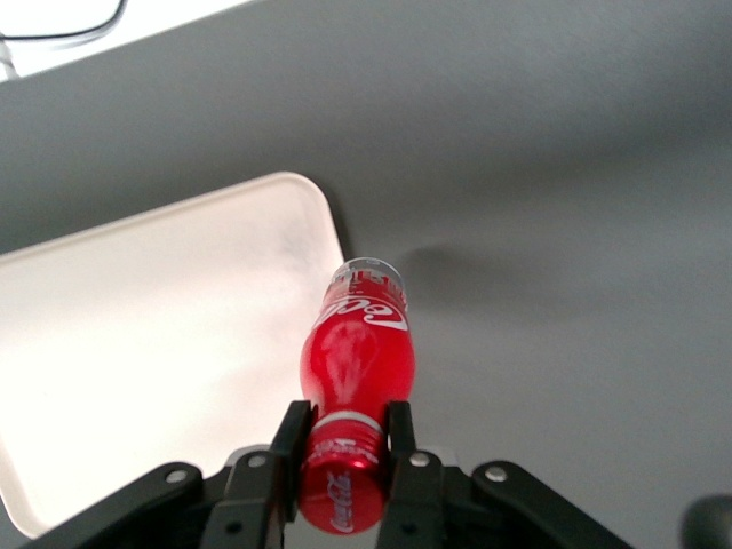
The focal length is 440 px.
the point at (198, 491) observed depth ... 10.3 centimeters
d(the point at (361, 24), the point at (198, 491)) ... 33.8 centimeters
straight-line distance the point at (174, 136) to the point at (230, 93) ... 5.9 centimeters
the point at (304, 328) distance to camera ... 37.3 centimeters
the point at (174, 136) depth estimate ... 35.8 centimeters
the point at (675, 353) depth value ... 35.6 centimeters
